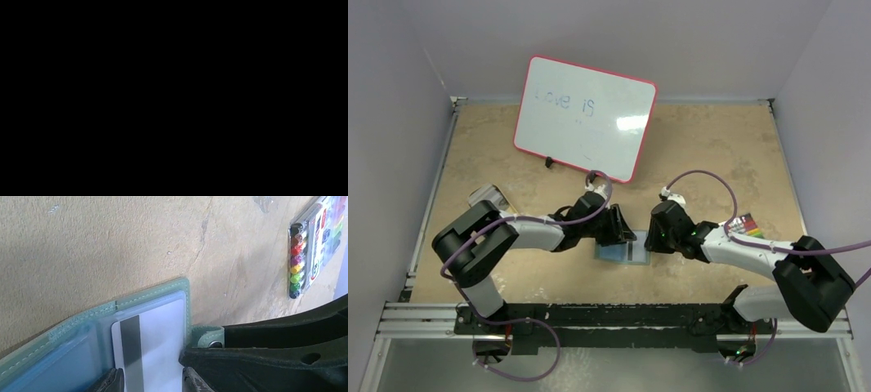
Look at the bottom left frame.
1. How much distance separates the camera from the pale blue card at pixel (39,376)? Use a full sentence.
The pale blue card at pixel (39,376) is at a depth of 11.9cm.
2. Sideways, where's the pale blue card at pixel (39,376) compared to the fingertips? Use a full sentence.
To line the gripper up with the pale blue card at pixel (39,376), it needs to move 4.8cm left.
